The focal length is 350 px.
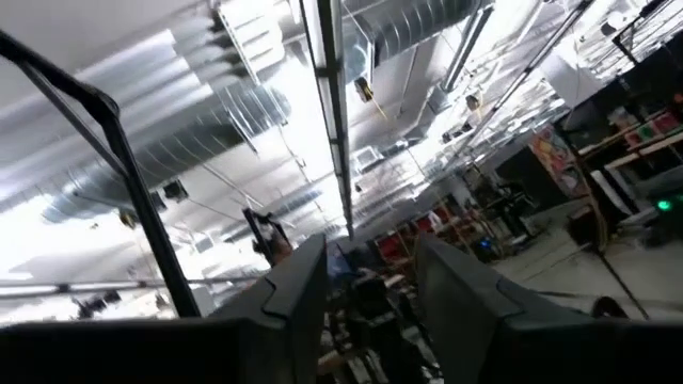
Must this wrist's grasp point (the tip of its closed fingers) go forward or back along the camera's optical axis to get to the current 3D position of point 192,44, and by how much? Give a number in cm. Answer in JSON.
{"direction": "forward", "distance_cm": 154.0}

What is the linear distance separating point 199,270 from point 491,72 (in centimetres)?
347.0

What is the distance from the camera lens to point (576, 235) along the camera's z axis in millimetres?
3279

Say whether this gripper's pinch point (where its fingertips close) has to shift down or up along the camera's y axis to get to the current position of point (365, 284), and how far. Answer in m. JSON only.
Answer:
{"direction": "down", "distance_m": 0.164}

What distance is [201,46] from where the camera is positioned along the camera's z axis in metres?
1.676

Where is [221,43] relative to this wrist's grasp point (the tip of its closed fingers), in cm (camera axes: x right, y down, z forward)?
(-59.3, -75.1, 158.7)

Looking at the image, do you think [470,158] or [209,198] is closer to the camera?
[209,198]

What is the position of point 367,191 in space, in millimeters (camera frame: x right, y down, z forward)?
(338, 4, 4106)

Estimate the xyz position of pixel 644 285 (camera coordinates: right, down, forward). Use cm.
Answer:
(203.1, 62.8, 227.2)

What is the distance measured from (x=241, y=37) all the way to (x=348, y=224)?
9.129 ft

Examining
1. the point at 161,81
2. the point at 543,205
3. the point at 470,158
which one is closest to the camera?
the point at 161,81

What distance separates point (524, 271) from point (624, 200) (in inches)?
42.13

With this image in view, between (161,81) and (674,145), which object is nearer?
(161,81)

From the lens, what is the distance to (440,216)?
13.266ft

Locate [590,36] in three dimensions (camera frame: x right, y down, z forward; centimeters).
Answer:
(206.7, -126.8, 280.1)

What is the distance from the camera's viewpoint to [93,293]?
3.150 m

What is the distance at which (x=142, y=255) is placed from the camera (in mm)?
3114

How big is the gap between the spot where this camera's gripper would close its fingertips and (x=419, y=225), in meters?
4.140

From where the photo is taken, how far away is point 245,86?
190.0 centimetres

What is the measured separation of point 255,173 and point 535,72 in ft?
9.686

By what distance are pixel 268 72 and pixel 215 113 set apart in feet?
1.283

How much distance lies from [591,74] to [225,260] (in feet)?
12.583

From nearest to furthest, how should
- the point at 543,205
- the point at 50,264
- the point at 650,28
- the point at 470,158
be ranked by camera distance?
the point at 650,28
the point at 50,264
the point at 543,205
the point at 470,158

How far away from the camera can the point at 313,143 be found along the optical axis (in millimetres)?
3033

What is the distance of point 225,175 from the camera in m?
2.875

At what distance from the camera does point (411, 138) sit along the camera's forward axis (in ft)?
12.863
